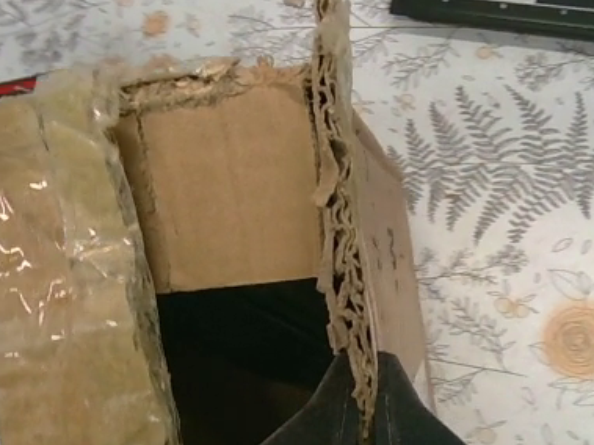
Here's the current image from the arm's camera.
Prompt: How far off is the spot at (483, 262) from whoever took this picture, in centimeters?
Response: Approximately 35.9 cm

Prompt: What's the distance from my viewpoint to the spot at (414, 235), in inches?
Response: Approximately 14.7 in

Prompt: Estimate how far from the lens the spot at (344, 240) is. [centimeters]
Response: Approximately 13.1 cm

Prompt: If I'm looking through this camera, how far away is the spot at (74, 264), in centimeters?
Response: Approximately 16.3 cm

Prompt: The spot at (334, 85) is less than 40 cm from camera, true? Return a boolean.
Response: True

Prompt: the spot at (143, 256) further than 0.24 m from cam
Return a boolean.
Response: False

